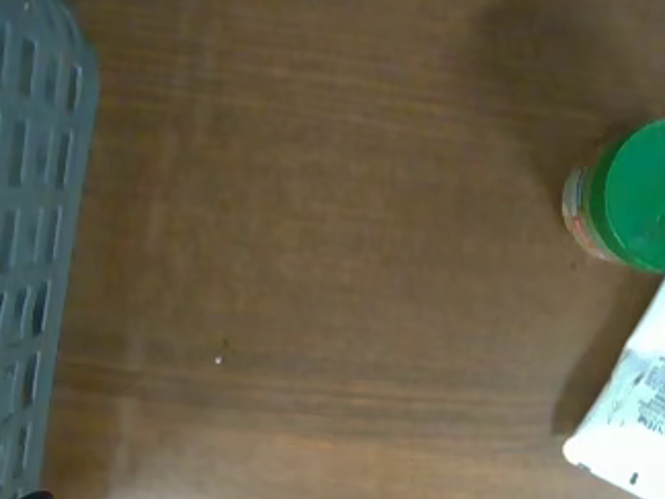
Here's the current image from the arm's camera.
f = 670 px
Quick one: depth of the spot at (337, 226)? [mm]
It's about 374 mm away.

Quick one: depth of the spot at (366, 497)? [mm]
It's about 377 mm away.

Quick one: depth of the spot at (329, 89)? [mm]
It's about 372 mm away.

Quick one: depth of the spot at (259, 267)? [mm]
It's about 380 mm away.

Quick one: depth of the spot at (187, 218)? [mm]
It's about 384 mm away.

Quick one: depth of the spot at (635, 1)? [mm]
It's about 350 mm away.

